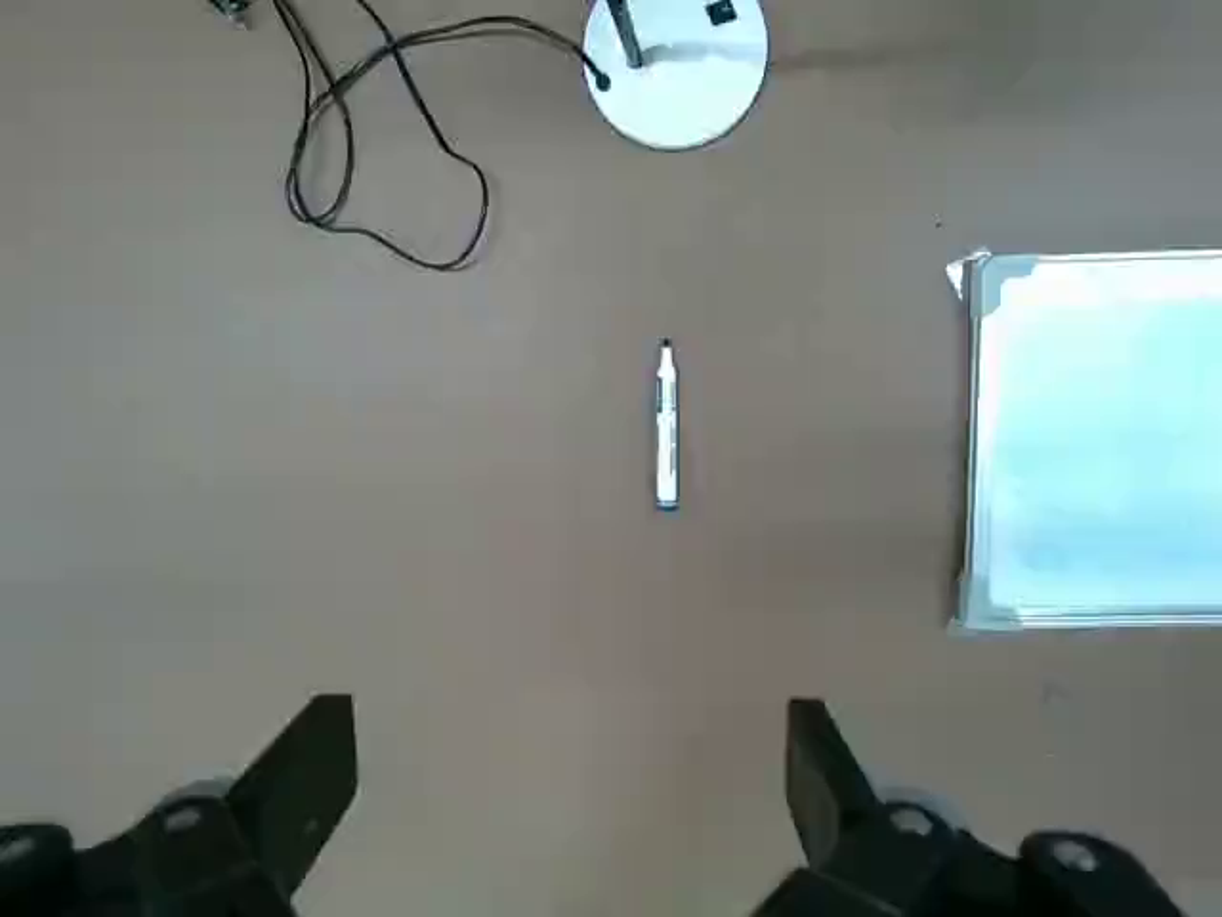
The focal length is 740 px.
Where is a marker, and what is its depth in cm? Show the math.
Location: (669, 377)
Edge pixels: (666, 339), (666, 509)
Span in pixels = 509 - 339 = 170 px
Actual span ~ 13.7 cm
Depth = focal length * actual span / span in pixels = 740 * 13.7 / 170 = 59.6 cm
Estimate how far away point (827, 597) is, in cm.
61.2
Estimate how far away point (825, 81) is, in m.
0.56
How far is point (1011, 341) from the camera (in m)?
0.57
